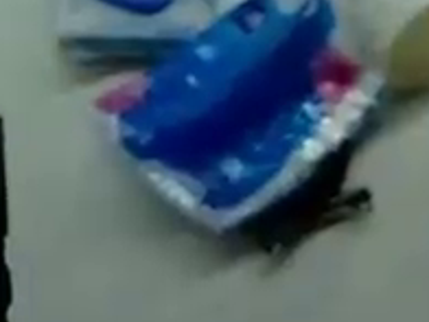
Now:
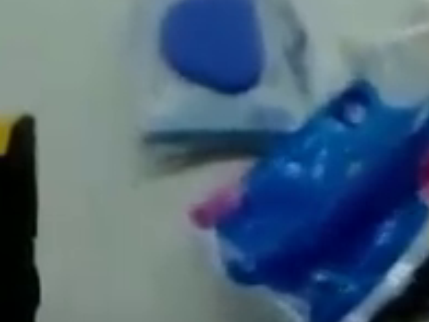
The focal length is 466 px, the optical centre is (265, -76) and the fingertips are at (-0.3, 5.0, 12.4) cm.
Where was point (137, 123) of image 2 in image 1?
[57, 39]
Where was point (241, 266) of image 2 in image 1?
[137, 140]
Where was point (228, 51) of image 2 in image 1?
out of view
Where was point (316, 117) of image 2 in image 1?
[218, 23]
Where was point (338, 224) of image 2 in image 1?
[231, 111]
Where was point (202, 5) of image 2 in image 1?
out of view
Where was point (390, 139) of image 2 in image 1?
[282, 35]
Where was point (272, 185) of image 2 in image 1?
[173, 79]
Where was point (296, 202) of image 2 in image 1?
[193, 92]
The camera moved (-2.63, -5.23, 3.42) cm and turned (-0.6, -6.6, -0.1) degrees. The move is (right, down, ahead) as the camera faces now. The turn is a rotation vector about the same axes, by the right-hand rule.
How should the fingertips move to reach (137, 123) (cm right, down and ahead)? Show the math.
In image 1: (57, 39)
Lens distortion: too large to triangulate
Estimated depth ≈ 27.9 cm
Right of the camera ≈ -8.4 cm
Down from the camera ≈ 13.1 cm
Offset = (right, down, depth) - fingertips = (-8.4, 13.1, 27.9) - (-0.3, 5.0, 12.4) = (-8.1, 8.1, 15.5) cm
Between the fingers? no
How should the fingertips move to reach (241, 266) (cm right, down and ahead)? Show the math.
In image 1: (137, 140)
Lens distortion: too large to triangulate
Estimated depth ≈ 16.1 cm
Right of the camera ≈ -1.0 cm
Down from the camera ≈ 14.7 cm
Offset = (right, down, depth) - fingertips = (-1.0, 14.7, 16.1) - (-0.3, 5.0, 12.4) = (-0.7, 9.7, 3.7) cm
Between the fingers? no
